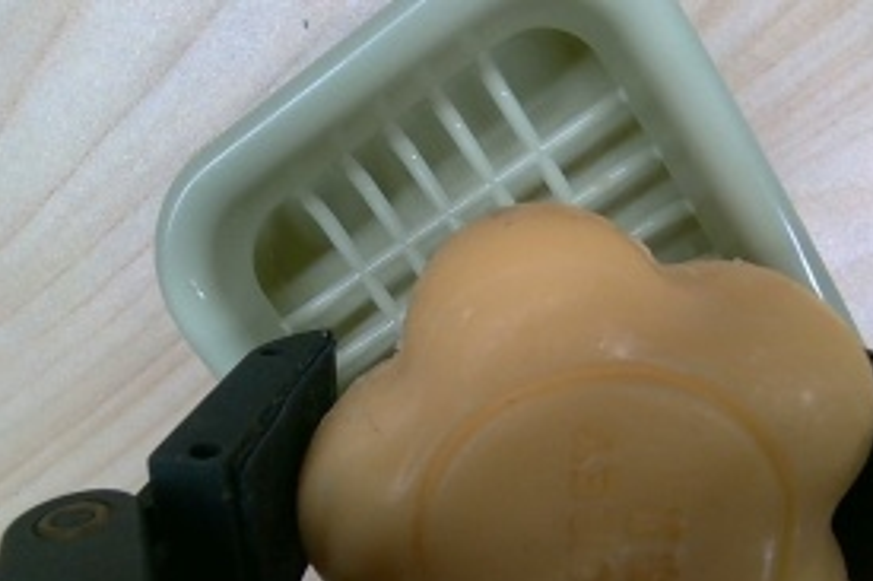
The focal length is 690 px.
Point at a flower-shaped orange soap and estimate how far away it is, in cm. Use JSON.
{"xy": [582, 468], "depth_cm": 7.0}
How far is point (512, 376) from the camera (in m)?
0.069
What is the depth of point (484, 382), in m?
0.070
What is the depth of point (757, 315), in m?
0.074
